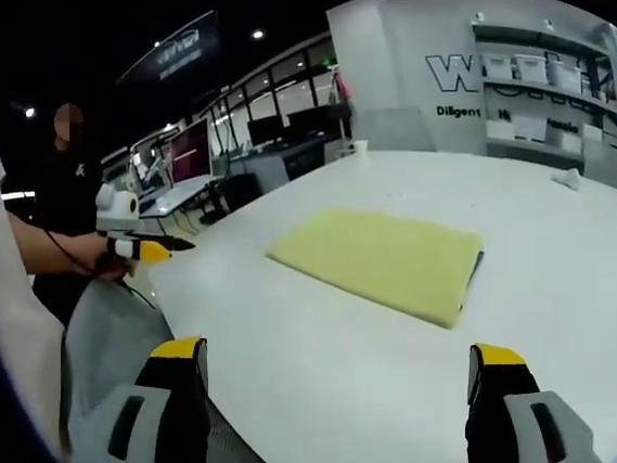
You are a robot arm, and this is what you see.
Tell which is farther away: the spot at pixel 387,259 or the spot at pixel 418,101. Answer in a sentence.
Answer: The more distant is the spot at pixel 418,101.
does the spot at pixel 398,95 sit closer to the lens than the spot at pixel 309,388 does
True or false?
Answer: false
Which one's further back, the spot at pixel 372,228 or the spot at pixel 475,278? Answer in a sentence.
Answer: I think the spot at pixel 372,228.
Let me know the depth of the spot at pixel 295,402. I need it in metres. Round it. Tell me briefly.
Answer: Maybe 0.19 meters.
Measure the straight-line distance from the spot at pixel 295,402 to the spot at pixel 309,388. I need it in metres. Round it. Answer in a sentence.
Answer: My estimate is 0.02 meters.
